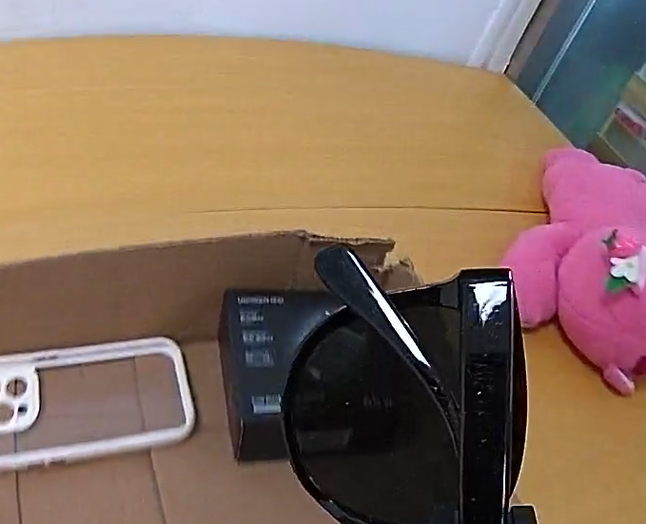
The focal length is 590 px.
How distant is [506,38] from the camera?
926 mm

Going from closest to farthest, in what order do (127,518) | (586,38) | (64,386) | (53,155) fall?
(127,518) → (64,386) → (53,155) → (586,38)

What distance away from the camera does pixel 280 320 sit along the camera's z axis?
35.8 centimetres

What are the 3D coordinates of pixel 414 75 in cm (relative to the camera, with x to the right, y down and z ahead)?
(12.2, -27.9, 83.3)

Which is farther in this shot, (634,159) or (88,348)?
(634,159)

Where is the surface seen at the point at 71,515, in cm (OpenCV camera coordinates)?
(-14.8, 12.9, 28.3)

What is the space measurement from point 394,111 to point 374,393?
633 millimetres

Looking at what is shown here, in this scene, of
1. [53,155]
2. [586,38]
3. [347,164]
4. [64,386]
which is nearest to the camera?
[64,386]

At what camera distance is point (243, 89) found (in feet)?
2.220

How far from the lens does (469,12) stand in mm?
878

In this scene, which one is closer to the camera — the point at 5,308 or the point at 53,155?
the point at 5,308

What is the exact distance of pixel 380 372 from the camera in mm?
137

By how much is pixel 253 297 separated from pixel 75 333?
0.389ft

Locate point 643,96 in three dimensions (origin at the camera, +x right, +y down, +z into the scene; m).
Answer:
(0.472, -0.277, 0.785)

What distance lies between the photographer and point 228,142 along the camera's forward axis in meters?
0.589

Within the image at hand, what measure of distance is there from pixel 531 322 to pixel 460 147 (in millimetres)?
300

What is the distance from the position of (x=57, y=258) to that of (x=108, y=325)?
0.202ft

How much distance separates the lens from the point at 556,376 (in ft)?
1.488

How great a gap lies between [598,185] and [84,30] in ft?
2.210

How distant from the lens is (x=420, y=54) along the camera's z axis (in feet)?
2.997

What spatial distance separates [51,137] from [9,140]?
4.6 cm

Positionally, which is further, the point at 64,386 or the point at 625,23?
the point at 625,23

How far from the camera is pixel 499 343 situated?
0.323 ft
